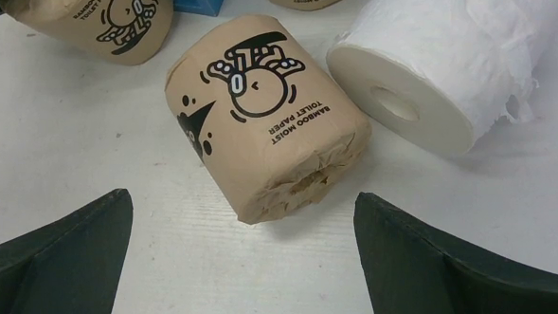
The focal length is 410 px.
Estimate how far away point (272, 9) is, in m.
0.39
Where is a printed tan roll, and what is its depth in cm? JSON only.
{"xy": [277, 129], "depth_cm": 24.1}
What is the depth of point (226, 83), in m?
0.26
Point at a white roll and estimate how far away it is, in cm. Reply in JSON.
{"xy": [435, 56], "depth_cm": 21.9}
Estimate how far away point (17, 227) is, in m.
0.39
